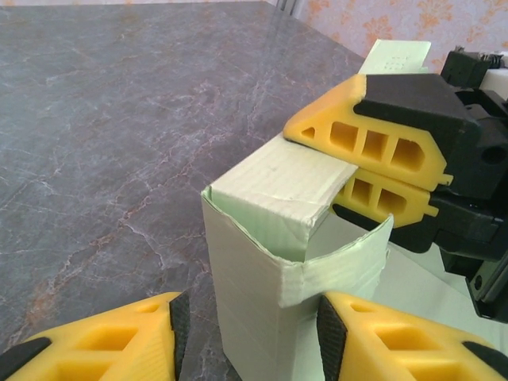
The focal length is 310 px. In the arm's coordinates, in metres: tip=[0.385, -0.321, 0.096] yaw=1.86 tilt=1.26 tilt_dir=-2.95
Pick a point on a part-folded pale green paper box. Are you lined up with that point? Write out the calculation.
Part-folded pale green paper box: at (281, 250)
Going straight down, the gripper lands at: (254, 306)
Gap right in the image ~ 0.006 m
Gap up in the image ~ 0.014 m
Image right, in the arm's axes = (cos(yaw), sin(yaw)) = (cos(1.86), sin(1.86)) = (-0.285, 0.958)
Image up, in the arm's axes = (-sin(yaw), cos(yaw)) = (-0.958, -0.285)
Move = gap right * image right + gap up * image up = 0.006 * (-0.285, 0.958) + 0.014 * (-0.958, -0.285) = (-0.015, 0.002) m
Goal = tip + move = (0.385, -0.321) + (-0.015, 0.002) = (0.370, -0.319) m
Length of the move = sqrt((-0.015)**2 + 0.002**2) = 0.015 m
Lined up (within 0.02 m)? 0.015 < 0.02, so yes
